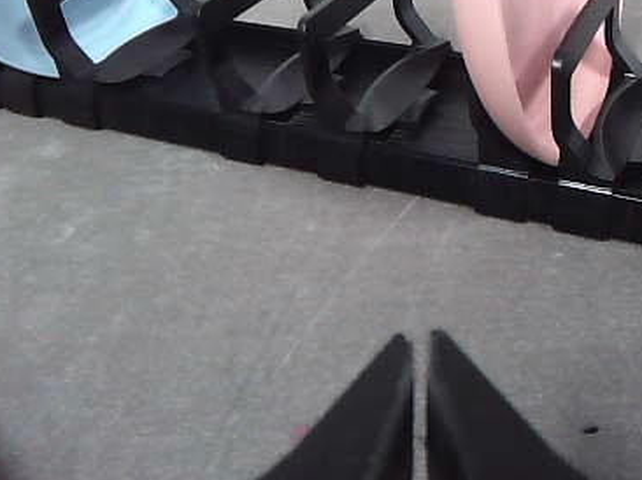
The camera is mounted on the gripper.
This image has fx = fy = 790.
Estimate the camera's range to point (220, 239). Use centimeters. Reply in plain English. From the lens, point (220, 239) is about 35.5 cm away.
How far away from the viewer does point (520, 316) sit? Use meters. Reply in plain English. Point (520, 316) sits 0.294 m from the camera.
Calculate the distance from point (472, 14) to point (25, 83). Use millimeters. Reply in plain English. The vector from point (472, 14) to point (25, 83) has a length of 285 mm.
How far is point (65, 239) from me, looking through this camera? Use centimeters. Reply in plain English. Point (65, 239) is at a depth of 37.0 cm.
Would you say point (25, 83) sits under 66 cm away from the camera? yes
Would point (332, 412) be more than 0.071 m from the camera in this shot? yes
